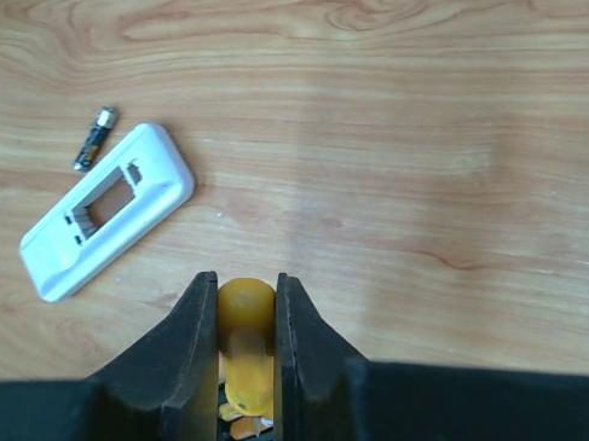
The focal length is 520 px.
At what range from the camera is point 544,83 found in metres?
0.22

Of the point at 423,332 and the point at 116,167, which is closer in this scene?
the point at 423,332

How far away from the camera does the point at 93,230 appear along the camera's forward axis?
0.29m

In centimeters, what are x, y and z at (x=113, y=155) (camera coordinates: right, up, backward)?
(-10.2, 3.7, -28.4)

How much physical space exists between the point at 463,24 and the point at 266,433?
21.8cm

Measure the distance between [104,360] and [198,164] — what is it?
0.460 feet

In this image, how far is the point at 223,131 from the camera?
0.906 feet

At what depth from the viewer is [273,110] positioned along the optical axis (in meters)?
0.27

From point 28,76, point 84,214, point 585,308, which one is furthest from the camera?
point 28,76

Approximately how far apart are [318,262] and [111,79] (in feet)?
0.54

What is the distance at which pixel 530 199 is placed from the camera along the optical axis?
225 millimetres

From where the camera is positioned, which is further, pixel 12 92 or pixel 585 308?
pixel 12 92

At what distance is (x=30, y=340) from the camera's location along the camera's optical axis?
0.34 meters

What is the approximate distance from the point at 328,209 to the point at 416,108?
0.06m

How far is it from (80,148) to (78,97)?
3.2 centimetres

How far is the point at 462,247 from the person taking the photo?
23.5cm

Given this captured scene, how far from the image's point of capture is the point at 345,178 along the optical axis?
0.830 feet

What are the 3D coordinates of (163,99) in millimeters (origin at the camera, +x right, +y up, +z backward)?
(-74, 68, -289)

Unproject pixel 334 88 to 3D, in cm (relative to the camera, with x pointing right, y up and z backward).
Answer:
(1.9, 6.3, -25.3)

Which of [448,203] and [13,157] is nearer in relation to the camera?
[448,203]

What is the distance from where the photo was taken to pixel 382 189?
247mm

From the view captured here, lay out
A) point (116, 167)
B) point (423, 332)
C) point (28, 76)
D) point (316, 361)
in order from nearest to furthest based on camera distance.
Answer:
point (316, 361) < point (423, 332) < point (116, 167) < point (28, 76)

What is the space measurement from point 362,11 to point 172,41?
0.11 m
